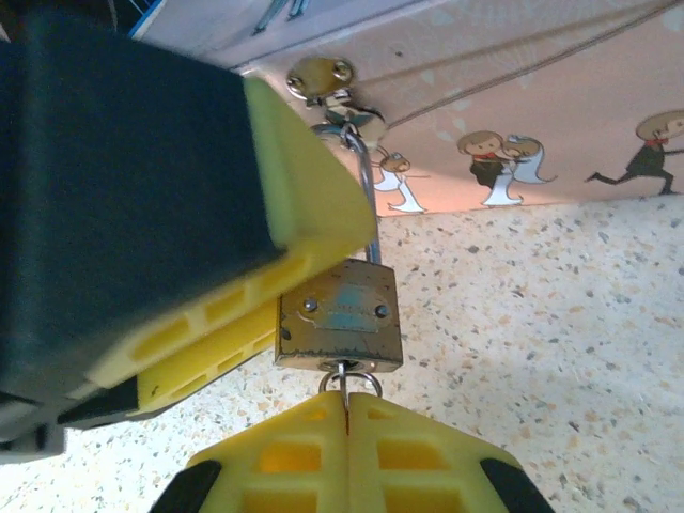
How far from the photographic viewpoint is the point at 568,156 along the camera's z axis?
0.128 metres

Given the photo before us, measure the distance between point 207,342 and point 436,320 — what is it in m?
0.086

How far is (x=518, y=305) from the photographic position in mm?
138

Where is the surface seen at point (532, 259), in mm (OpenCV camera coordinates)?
(65, -1, 144)

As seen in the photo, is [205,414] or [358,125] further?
[205,414]

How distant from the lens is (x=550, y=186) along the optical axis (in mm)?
142

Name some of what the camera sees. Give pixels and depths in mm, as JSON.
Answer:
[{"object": "key", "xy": [343, 382], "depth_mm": 93}]

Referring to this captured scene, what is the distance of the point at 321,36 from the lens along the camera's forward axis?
111 mm

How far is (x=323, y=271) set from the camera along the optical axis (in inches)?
3.74

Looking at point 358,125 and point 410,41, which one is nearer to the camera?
point 410,41

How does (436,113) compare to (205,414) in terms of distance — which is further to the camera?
(205,414)

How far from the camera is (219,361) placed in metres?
0.093

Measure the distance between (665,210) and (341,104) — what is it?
4.25 inches

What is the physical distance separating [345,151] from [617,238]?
92mm

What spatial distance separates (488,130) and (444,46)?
3.2 centimetres

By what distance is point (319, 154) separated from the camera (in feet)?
0.267

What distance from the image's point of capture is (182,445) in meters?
0.173

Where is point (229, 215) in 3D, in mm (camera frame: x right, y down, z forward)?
(-17, -7, 62)
